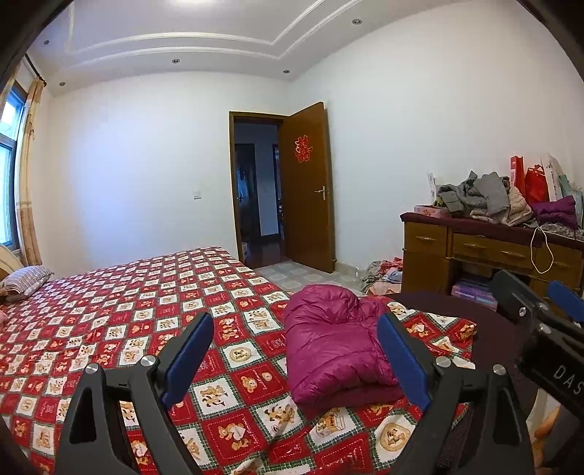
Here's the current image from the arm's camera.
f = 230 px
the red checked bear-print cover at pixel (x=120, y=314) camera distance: 0.6 metres
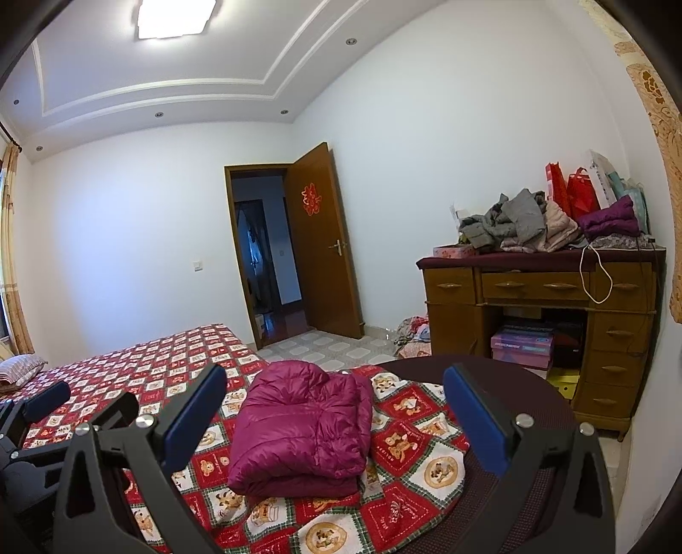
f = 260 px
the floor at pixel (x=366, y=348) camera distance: 2.3 metres
